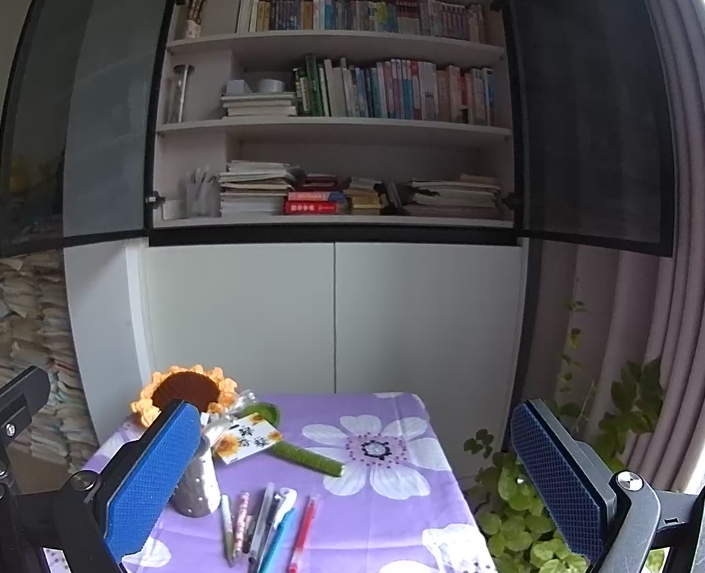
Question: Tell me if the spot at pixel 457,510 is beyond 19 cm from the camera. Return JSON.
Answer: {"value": true}

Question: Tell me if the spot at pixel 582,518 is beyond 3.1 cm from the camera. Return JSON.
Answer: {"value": true}

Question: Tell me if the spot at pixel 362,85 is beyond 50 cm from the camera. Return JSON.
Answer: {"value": true}

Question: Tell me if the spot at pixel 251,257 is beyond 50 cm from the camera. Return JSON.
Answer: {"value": true}

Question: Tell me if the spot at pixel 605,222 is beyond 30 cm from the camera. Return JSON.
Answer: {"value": true}

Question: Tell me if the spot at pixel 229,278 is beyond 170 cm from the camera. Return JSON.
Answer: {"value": false}

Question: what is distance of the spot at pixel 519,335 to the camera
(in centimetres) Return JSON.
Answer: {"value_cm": 100.0}

